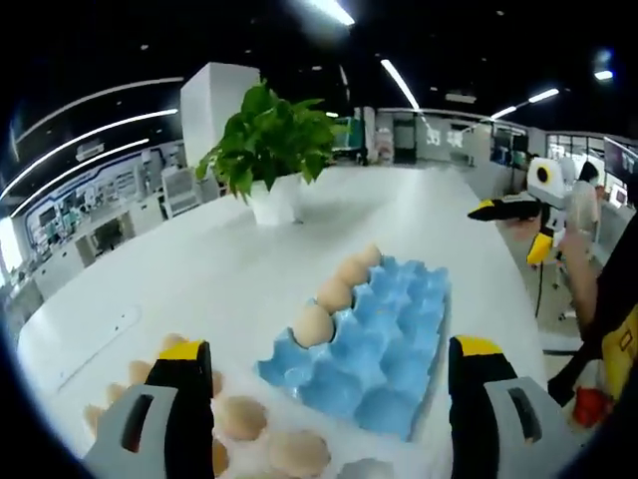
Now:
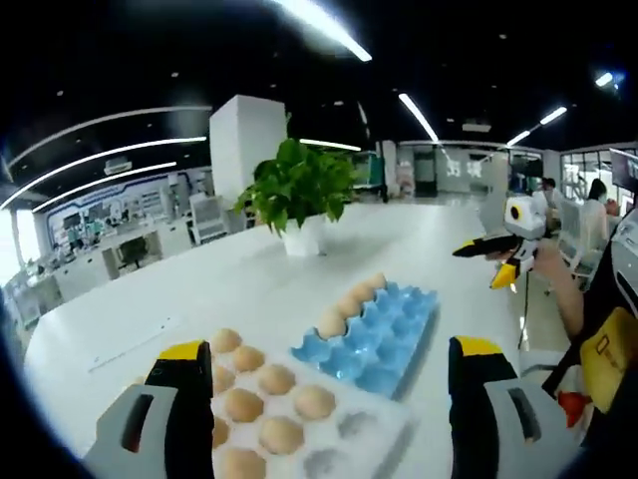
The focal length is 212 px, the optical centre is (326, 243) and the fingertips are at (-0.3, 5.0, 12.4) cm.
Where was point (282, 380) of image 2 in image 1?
[247, 421]
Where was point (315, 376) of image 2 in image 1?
[294, 413]
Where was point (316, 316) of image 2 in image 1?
[291, 308]
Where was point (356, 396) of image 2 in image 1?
[358, 443]
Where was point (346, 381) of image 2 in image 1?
[341, 418]
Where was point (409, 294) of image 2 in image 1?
[412, 272]
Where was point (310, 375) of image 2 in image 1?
[286, 411]
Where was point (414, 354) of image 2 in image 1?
[431, 365]
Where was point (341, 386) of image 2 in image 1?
[334, 426]
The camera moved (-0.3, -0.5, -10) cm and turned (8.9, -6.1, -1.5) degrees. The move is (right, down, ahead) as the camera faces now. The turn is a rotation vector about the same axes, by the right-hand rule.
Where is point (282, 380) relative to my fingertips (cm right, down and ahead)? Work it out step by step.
Match in image 1: (247, 421)
Lens distortion: too large to triangulate
Depth ≈ 18.8 cm
Right of the camera ≈ -4.6 cm
Down from the camera ≈ 14.6 cm
Offset = (right, down, depth) − fingertips = (-4.6, 14.6, 18.8) − (-0.3, 5.0, 12.4) = (-4.3, 9.6, 6.4) cm
Would the fingertips close on that exact spot? no
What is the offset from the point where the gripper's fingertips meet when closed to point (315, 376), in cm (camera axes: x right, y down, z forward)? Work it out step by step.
Match in image 1: (294, 413)
Lens distortion: too large to triangulate
Depth ≈ 20.2 cm
Right of the camera ≈ -1.2 cm
Down from the camera ≈ 14.8 cm
Offset = (right, down, depth) − fingertips = (-1.2, 14.8, 20.2) − (-0.3, 5.0, 12.4) = (-0.9, 9.8, 7.8) cm
Would the fingertips close on that exact spot? no
